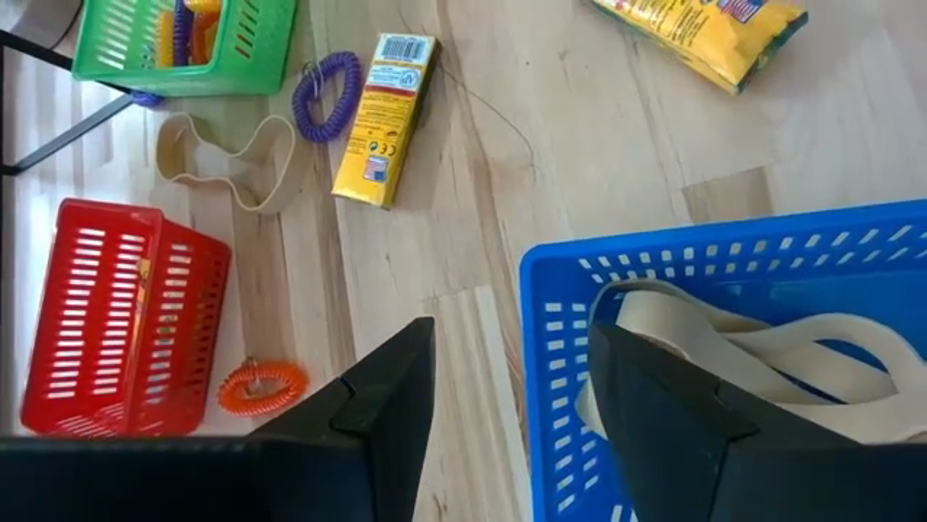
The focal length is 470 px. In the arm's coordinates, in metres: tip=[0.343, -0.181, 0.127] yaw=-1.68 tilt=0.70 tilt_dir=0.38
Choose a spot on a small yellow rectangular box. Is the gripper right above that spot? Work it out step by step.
Small yellow rectangular box: at (407, 51)
Going straight down, the gripper lands at: (565, 360)
Gap right in the image ≈ -0.079 m
Gap up in the image ≈ 0.167 m
Image right, in the arm's axes = (cos(yaw), sin(yaw)) = (cos(-1.68), sin(-1.68)) = (-0.109, -0.994)
Image up, in the arm's axes = (-sin(yaw), cos(yaw)) = (0.994, -0.109)
Move = gap right * image right + gap up * image up = -0.079 * (-0.109, -0.994) + 0.167 * (0.994, -0.109) = (0.175, 0.060) m
Target = tip + move = (0.343, -0.181) + (0.175, 0.060) = (0.518, -0.121) m
Distance to move = sqrt(0.175^2 + 0.060^2) = 0.185 m
Lined up (within 0.02 m)? 0.185 >= 0.02, so no
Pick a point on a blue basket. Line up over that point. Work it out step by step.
Blue basket: at (784, 268)
Going straight down, the gripper lands at: (565, 360)
Gap right in the image ≈ 0.078 m
Gap up in the image ≈ 0.032 m
Image right, in the arm's axes = (cos(yaw), sin(yaw)) = (cos(-1.68), sin(-1.68)) = (-0.109, -0.994)
Image up, in the arm's axes = (-sin(yaw), cos(yaw)) = (0.994, -0.109)
Move = gap right * image right + gap up * image up = 0.078 * (-0.109, -0.994) + 0.032 * (0.994, -0.109) = (0.023, -0.081) m
Target = tip + move = (0.343, -0.181) + (0.023, -0.081) = (0.366, -0.262) m
Distance to move = sqrt(0.023^2 + (-0.081)^2) = 0.084 m
Lined up before the move (within 0.02 m)? 0.084 >= 0.02, so no
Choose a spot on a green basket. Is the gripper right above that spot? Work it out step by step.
Green basket: at (113, 58)
Going straight down, the gripper lands at: (565, 360)
Gap right in the image ≈ -0.311 m
Gap up in the image ≈ 0.220 m
Image right, in the arm's axes = (cos(yaw), sin(yaw)) = (cos(-1.68), sin(-1.68)) = (-0.109, -0.994)
Image up, in the arm's axes = (-sin(yaw), cos(yaw)) = (0.994, -0.109)
Move = gap right * image right + gap up * image up = -0.311 * (-0.109, -0.994) + 0.220 * (0.994, -0.109) = (0.253, 0.285) m
Target = tip + move = (0.343, -0.181) + (0.253, 0.285) = (0.596, 0.104) m
Distance to move = sqrt(0.253^2 + 0.285^2) = 0.381 m
Lined up (within 0.02 m)? 0.381 >= 0.02, so no
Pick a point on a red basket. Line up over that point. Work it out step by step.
Red basket: at (91, 335)
Going straight down, the gripper lands at: (565, 360)
Gap right in the image ≈ -0.338 m
Gap up in the image ≈ 0.026 m
Image right, in the arm's axes = (cos(yaw), sin(yaw)) = (cos(-1.68), sin(-1.68)) = (-0.109, -0.994)
Image up, in the arm's axes = (-sin(yaw), cos(yaw)) = (0.994, -0.109)
Move = gap right * image right + gap up * image up = -0.338 * (-0.109, -0.994) + 0.026 * (0.994, -0.109) = (0.063, 0.333) m
Target = tip + move = (0.343, -0.181) + (0.063, 0.333) = (0.406, 0.152) m
Distance to move = sqrt(0.063^2 + 0.333^2) = 0.339 m
Lined up before the move (within 0.02 m)? 0.339 >= 0.02, so no
